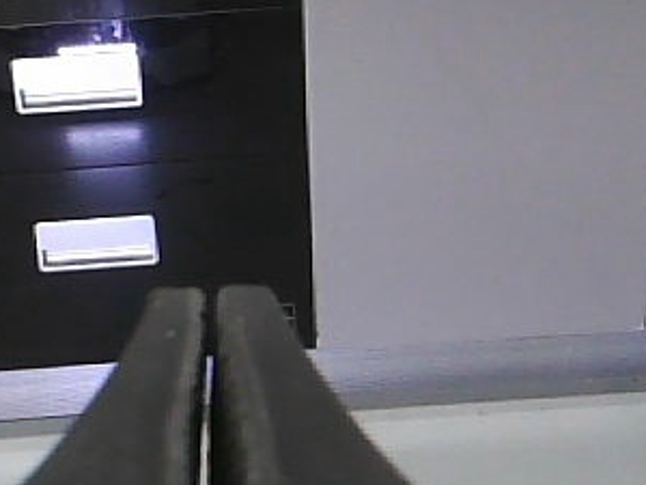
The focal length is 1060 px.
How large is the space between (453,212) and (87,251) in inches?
19.67

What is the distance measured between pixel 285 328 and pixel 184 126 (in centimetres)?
130.3

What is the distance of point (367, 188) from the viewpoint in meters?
1.461

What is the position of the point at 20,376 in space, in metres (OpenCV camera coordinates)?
(-0.438, 0.194, 1.570)

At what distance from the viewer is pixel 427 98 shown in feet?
4.591

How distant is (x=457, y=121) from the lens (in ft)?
4.664

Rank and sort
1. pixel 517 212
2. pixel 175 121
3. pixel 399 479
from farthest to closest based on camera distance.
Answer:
pixel 517 212, pixel 175 121, pixel 399 479

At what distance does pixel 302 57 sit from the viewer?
1.359 metres

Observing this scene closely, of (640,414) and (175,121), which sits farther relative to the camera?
(640,414)

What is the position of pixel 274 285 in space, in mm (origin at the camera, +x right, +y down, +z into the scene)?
(-68, 60, 1529)

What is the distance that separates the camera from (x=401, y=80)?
4.539ft

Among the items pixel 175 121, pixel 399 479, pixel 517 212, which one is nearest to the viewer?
pixel 399 479

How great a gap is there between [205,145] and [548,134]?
44.6 centimetres

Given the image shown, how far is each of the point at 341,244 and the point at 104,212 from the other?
12.85 inches

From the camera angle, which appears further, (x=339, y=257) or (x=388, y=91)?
(x=339, y=257)

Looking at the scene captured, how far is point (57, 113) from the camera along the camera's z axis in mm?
1361

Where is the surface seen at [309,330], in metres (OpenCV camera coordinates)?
(-0.022, 0.125, 1.571)

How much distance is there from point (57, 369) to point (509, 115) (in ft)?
2.393

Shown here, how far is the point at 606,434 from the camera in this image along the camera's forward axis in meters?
1.585

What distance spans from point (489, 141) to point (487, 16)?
0.572 feet

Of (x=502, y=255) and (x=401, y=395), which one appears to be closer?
(x=502, y=255)

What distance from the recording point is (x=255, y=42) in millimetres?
1342

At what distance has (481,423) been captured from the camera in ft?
5.290
